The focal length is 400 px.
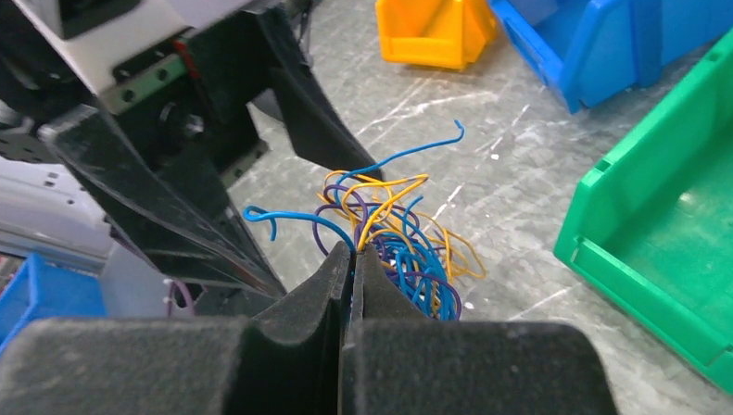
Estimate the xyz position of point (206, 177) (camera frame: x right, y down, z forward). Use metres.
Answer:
(-0.092, -0.017, 0.232)

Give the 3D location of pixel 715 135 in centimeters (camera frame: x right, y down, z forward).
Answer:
(25.0, -5.1, 28.0)

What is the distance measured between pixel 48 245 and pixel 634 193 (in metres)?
0.871

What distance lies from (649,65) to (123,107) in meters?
0.360

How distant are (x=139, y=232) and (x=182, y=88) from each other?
0.078 metres

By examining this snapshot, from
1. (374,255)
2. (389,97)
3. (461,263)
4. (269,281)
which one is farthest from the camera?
(389,97)

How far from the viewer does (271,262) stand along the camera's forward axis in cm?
50.7

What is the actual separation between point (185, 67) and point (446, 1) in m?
0.408

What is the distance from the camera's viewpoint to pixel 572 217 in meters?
0.263

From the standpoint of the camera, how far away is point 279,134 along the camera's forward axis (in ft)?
2.006

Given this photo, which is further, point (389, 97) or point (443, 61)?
point (389, 97)

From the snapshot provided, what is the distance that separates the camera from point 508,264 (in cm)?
33.5

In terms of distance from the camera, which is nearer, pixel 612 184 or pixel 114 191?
pixel 114 191

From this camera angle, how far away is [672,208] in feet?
0.919

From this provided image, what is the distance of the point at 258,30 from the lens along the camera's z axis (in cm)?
21.9

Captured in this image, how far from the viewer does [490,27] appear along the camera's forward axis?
0.429 metres

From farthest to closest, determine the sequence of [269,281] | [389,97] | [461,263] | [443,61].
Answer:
[389,97]
[443,61]
[461,263]
[269,281]

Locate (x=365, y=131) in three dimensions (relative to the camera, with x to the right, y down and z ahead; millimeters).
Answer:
(-1, -96, 503)

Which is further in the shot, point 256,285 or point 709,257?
point 709,257

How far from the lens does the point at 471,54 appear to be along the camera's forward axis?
1.411 ft

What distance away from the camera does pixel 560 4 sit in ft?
1.311

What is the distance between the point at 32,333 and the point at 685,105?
0.308 m

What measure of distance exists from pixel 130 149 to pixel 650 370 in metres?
0.324
